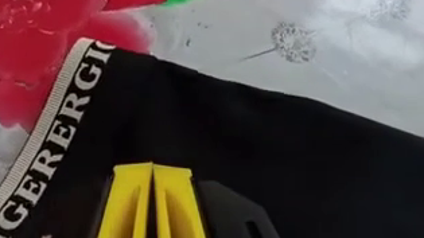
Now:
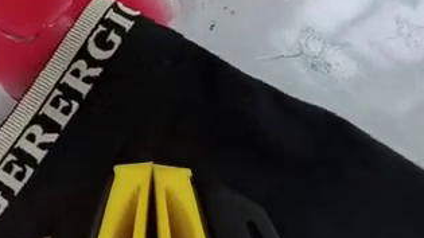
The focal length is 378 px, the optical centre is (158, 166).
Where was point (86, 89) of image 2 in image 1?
[79, 115]
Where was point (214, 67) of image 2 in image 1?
[184, 79]
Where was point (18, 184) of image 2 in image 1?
[35, 197]
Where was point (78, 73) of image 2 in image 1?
[71, 104]
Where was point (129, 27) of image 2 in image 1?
[107, 60]
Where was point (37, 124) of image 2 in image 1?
[45, 149]
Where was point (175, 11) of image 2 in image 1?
[153, 36]
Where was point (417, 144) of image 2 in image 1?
[413, 111]
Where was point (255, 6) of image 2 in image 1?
[227, 15]
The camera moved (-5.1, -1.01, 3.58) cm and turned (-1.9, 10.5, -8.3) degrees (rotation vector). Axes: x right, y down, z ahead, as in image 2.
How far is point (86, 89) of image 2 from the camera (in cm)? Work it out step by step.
In image 1: (79, 115)
Lens distortion: small
Corrected for the turn = (79, 115) rotated by (1.9, -10.5, 8.3) degrees = (12, 82)
Shift in x = 12 − 86 = -74 px
Pixels from centre = 12 − 158 = -146 px
Depth = (focal length × move right − pixels from centre × move ahead) / shift = (378 × (-5.1) − (-146) × 3.58) / (-74) = (-1927.8 − (-522.68)) / (-74) = -1405.12 / (-74) = 19.0 cm
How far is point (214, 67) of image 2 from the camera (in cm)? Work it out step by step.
In image 1: (184, 79)
Lens distortion: small
Corrected for the turn = (184, 79) rotated by (1.9, -10.5, 8.3) degrees = (128, 65)
Shift in x = 128 − 214 = -86 px
Pixels from centre = 128 − 158 = -30 px
Depth = (focal length × move right − pixels from centre × move ahead) / shift = (378 × (-5.1) − (-30) × 3.58) / (-86) = (-1927.8 − (-107.4)) / (-86) = -1820.4 / (-86) = 21.2 cm
